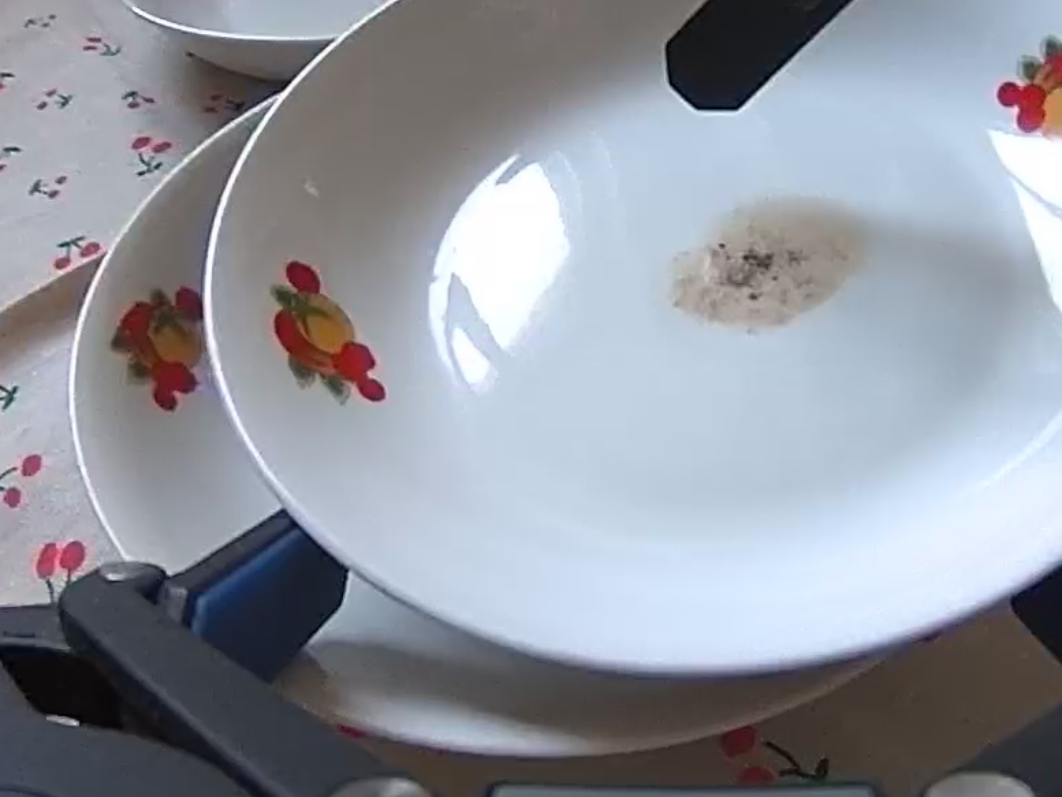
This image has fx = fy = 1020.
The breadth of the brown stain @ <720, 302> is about 3.3 cm.
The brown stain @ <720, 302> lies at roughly 18.0 cm from the camera.
